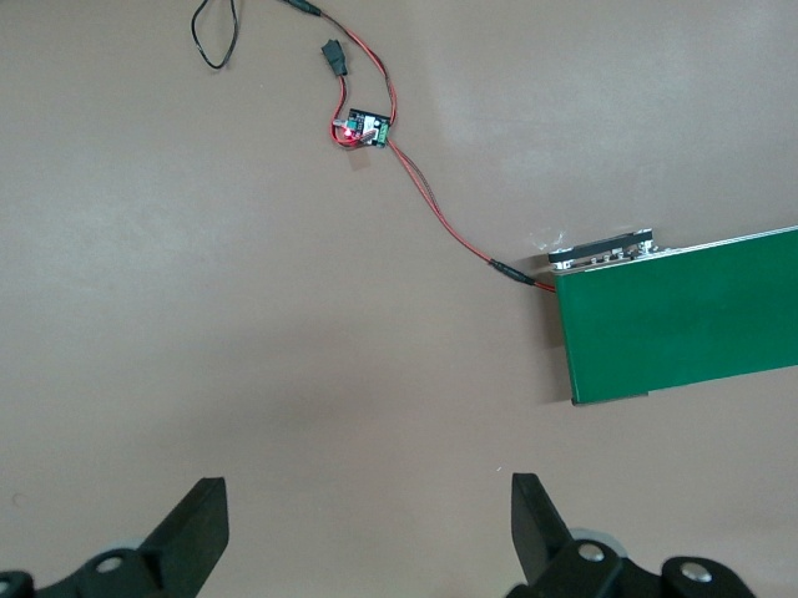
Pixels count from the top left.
What does the small circuit board at pixel (x=369, y=125) measure across in centimeters? Just the number.

3.5

What's the biggest dimension of the small circuit board at pixel (x=369, y=125) in centimeters? Just the number.

4.9

